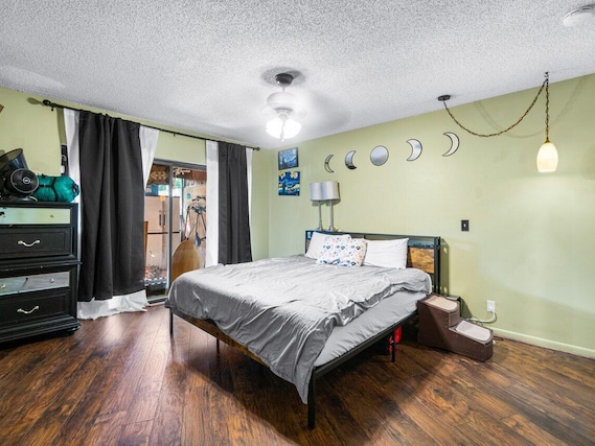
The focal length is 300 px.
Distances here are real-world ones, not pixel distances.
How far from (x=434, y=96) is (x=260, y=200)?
317cm

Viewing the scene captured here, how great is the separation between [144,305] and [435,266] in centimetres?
357

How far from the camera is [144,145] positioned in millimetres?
3962

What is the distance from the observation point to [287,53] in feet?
7.68

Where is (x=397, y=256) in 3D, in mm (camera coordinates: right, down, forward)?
(1122, 372, 3352)

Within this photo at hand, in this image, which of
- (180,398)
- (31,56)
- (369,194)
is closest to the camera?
(180,398)

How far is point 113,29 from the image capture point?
212cm

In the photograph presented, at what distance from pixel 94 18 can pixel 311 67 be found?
151 cm

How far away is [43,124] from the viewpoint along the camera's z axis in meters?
3.35

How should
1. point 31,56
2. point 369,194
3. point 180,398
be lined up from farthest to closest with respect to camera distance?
point 369,194
point 31,56
point 180,398

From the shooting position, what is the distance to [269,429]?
174 centimetres

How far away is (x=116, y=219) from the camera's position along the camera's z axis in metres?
3.74

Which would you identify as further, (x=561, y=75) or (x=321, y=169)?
(x=321, y=169)

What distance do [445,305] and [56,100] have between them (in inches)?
179

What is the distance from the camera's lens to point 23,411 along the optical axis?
6.32 feet

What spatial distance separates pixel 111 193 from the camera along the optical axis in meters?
3.70

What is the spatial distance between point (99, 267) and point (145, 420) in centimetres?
226

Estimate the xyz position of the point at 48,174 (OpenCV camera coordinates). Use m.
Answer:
(-2.67, -0.52, 3.37)

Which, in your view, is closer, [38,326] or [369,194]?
[38,326]

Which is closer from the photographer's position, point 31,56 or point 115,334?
point 31,56

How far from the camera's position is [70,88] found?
3.07 metres

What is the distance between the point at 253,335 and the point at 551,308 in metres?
2.71

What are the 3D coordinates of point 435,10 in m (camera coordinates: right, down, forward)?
(0.85, -1.30, 1.84)
